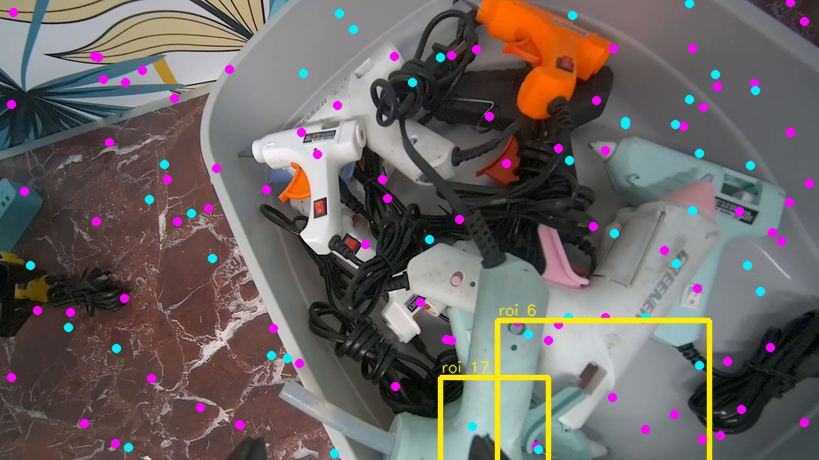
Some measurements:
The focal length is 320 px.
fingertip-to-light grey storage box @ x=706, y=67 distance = 30.5cm
